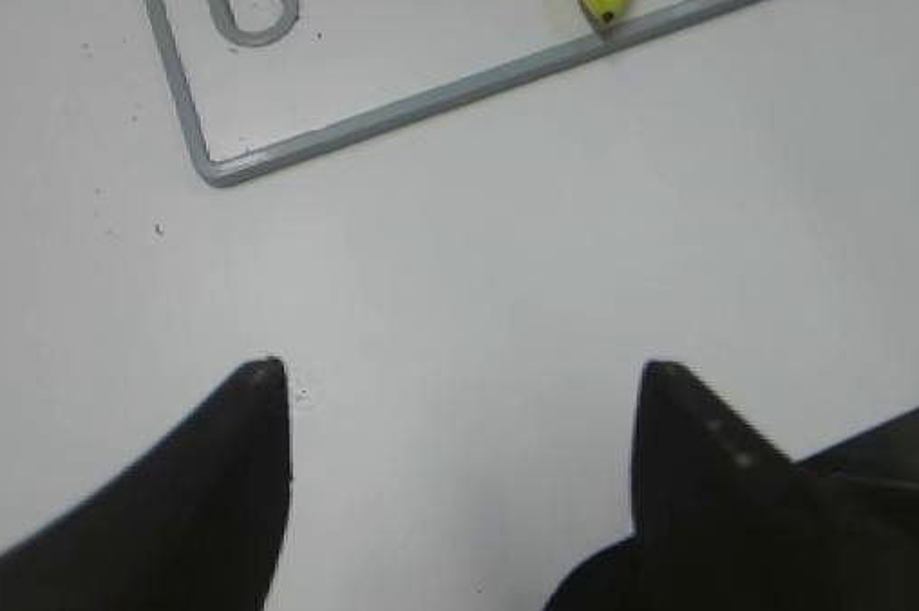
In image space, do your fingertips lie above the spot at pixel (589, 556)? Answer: Yes.
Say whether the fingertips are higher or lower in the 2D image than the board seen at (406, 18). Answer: The fingertips are lower in the 2D image.
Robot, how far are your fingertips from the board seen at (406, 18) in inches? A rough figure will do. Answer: 12 inches in a straight line.
